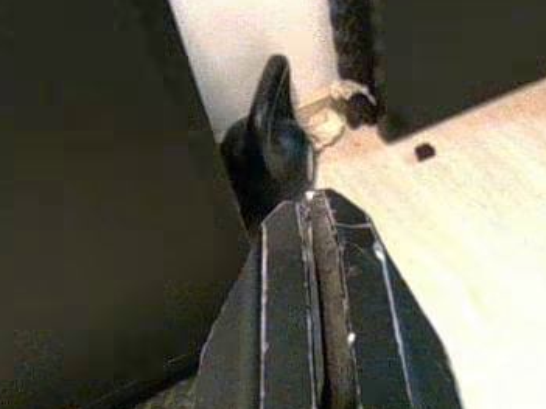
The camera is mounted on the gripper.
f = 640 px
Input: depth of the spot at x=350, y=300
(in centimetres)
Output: The spot at x=350, y=300 sits 7.8 centimetres from the camera.
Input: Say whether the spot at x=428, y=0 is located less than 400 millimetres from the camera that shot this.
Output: No
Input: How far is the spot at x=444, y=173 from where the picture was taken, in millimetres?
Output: The z-distance from the camera to the spot at x=444, y=173 is 1114 millimetres.
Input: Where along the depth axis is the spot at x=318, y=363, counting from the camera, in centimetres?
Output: From where the picture was taken, the spot at x=318, y=363 is about 7.4 centimetres away.
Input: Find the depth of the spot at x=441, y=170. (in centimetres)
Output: Measured from the camera, the spot at x=441, y=170 is 112.1 centimetres away.
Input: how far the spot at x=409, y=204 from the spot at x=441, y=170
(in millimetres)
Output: Between the spot at x=409, y=204 and the spot at x=441, y=170, the distance is 93 millimetres.
